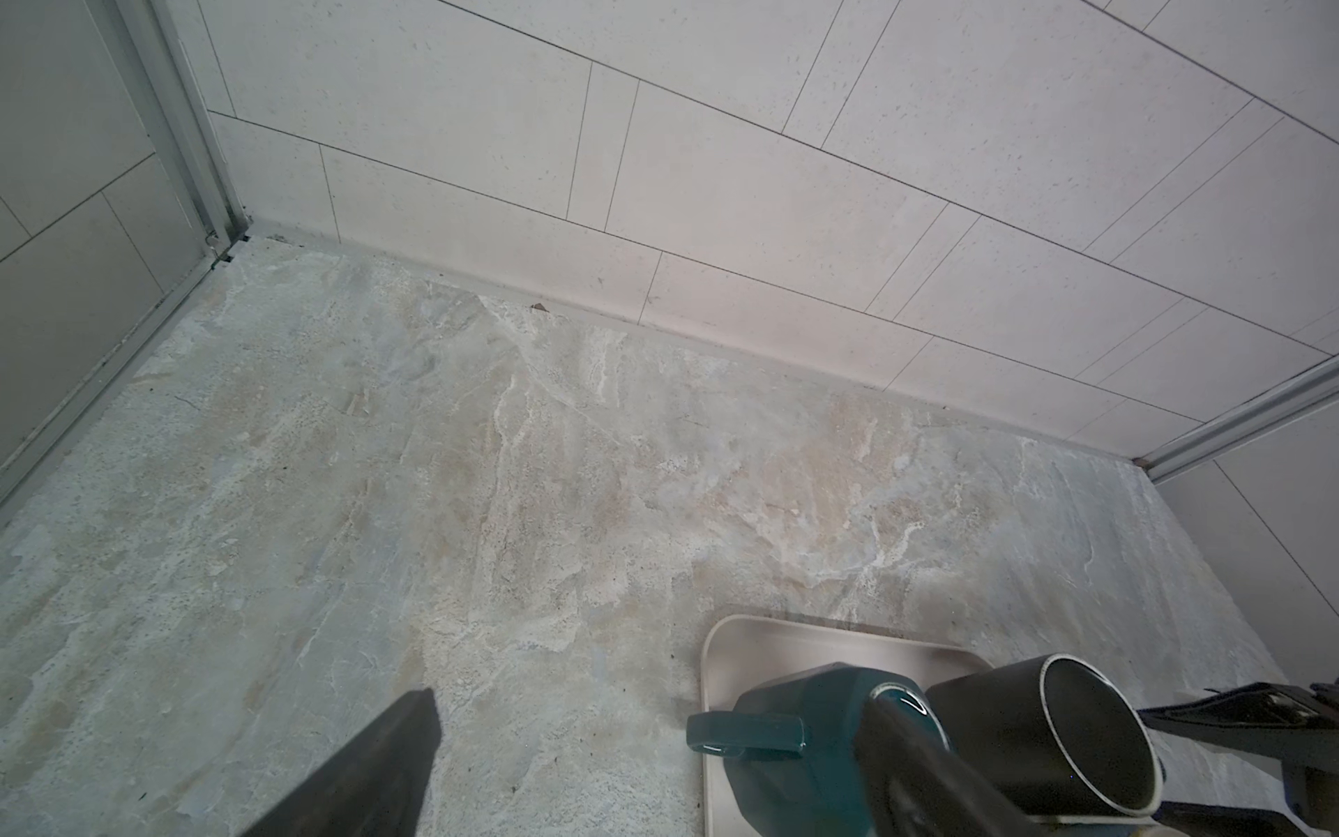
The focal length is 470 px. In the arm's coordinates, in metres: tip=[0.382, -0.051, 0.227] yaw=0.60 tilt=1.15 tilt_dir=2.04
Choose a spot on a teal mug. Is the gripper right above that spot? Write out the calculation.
Teal mug: pixel (783, 739)
Going straight down, the gripper lands at: (526, 797)
Offset right in the image ≈ 0.117 m
Offset up in the image ≈ 0.019 m
Image right, in the arm's axes = (cos(yaw), sin(yaw)) = (cos(0.60), sin(0.60)) = (0.825, 0.565)
Image up, in the arm's axes = (-sin(yaw), cos(yaw)) = (-0.565, 0.825)
Move = offset right * image right + offset up * image up = 0.117 * (0.825, 0.565) + 0.019 * (-0.565, 0.825) = (0.086, 0.082) m
New position = tip + move = (0.382, -0.051) + (0.086, 0.082) = (0.468, 0.031) m
Length of the move = sqrt(0.086^2 + 0.082^2) = 0.119 m
Lined up (within 0.02 m)? 0.119 >= 0.02, so no
